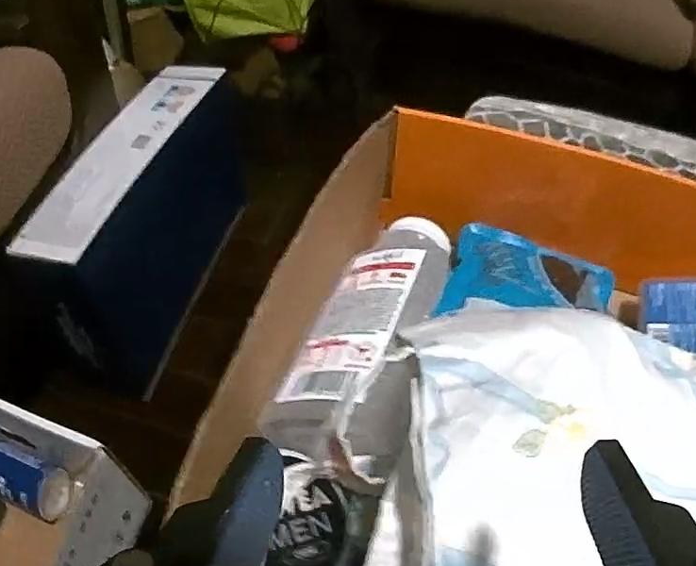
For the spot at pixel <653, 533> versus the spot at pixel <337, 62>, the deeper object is the spot at pixel <337, 62>.
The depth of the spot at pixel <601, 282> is 33 cm.
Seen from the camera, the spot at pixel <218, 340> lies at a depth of 82 cm.
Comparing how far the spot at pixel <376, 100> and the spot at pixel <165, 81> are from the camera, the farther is the spot at pixel <376, 100>.
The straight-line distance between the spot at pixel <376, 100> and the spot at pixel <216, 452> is 103 cm.
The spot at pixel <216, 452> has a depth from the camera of 20 cm.
